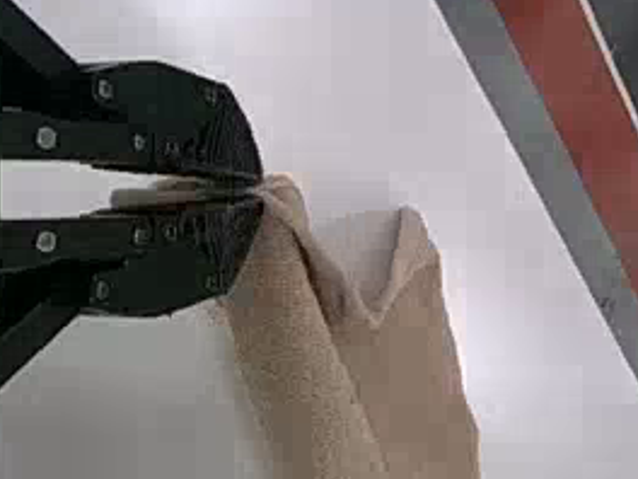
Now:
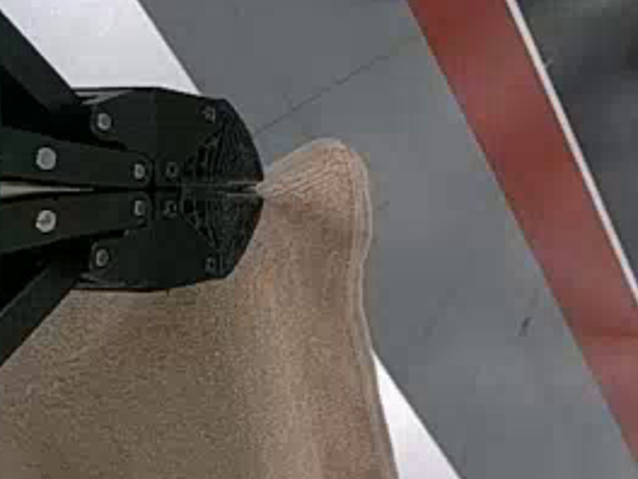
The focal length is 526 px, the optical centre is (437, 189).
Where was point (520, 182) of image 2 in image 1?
[594, 168]
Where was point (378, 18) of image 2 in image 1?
[467, 15]
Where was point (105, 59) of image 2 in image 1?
[443, 80]
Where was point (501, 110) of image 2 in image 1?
[575, 98]
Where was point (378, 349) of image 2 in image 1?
hidden
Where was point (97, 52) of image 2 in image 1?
[439, 75]
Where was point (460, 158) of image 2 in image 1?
[542, 146]
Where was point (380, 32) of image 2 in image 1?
[470, 29]
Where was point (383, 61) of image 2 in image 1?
[473, 56]
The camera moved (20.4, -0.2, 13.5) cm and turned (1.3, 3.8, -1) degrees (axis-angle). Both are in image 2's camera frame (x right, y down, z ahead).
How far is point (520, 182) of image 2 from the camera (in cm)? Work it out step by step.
Same point in image 1: (594, 168)
Lens distortion: small
Without the rotation = (594, 168) rotated by (-1.3, -3.8, 1) degrees = (557, 183)
Shift in x = 557 - 520 = 37 px
Pixels from centre = 557 - 437 = 120 px
Depth = (focal length * move right - pixels from centre * move ahead) / shift = (526 * 20.4 - 120 * 13.5) / 37 = (10730.4 - 1620) / 37 = 9110.4 / 37 = 246.2 cm
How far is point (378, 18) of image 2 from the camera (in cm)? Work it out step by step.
Same point in image 1: (467, 15)
Lens distortion: small
Without the rotation = (467, 15) rotated by (-1.3, -3.8, 1) degrees = (435, 29)
Shift in x = 435 - 378 = 57 px
Pixels from centre = 435 - 437 = -2 px
Depth = (focal length * move right - pixels from centre * move ahead) / shift = (526 * 20.4 - (-2) * 13.5) / 57 = (10730.4 - (-27)) / 57 = 10757.4 / 57 = 188.7 cm
